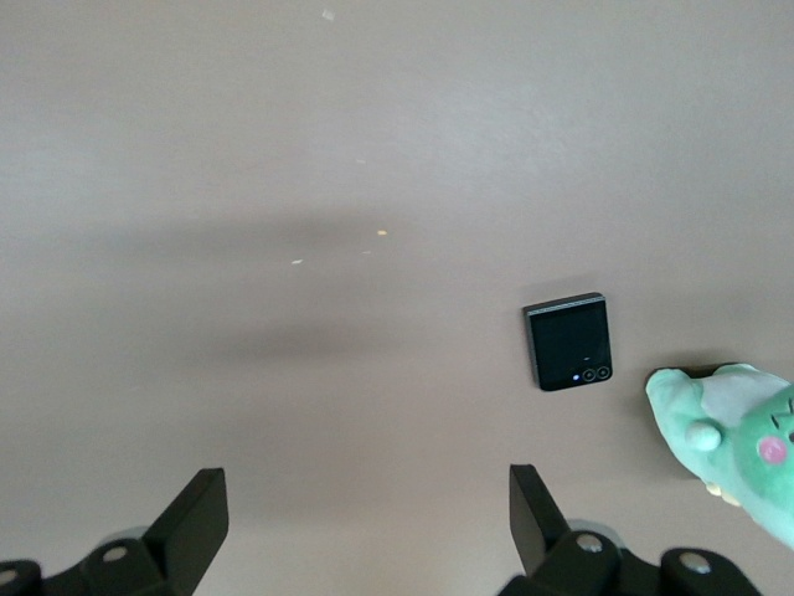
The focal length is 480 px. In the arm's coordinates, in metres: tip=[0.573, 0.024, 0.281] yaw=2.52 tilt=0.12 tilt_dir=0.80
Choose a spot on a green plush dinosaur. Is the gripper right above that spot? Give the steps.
Green plush dinosaur: pixel (732, 435)
Going straight down, the gripper lands at: (390, 294)
Offset right in the image ≈ 0.259 m
Offset up in the image ≈ -0.090 m
Image right, in the arm's axes = (cos(yaw), sin(yaw)) = (cos(2.52), sin(2.52)) = (-0.813, 0.582)
Image up, in the arm's axes = (-sin(yaw), cos(yaw)) = (-0.582, -0.813)
Move = offset right × image right + offset up × image up = 0.259 × (-0.813, 0.582) + (-0.090) × (-0.582, -0.813) = (-0.158, 0.224) m
New position = tip + move = (0.573, 0.024) + (-0.158, 0.224) = (0.415, 0.248) m
Length of the move = √((-0.158)² + 0.224²) = 0.274 m
Lined up (within 0.02 m)? 0.274 ≥ 0.02, so no
